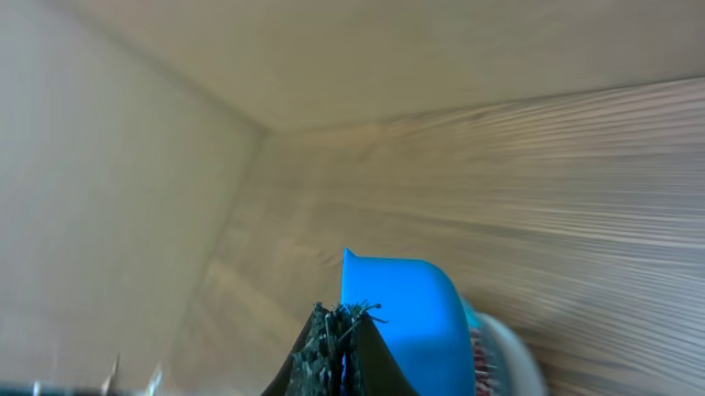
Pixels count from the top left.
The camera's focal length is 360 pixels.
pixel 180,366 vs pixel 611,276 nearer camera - Pixel 611,276.
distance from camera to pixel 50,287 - 73.9 cm.
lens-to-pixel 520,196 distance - 38.5 cm.
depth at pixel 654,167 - 30.6 cm.
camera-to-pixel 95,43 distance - 74.2 cm.
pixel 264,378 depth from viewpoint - 57.7 cm.
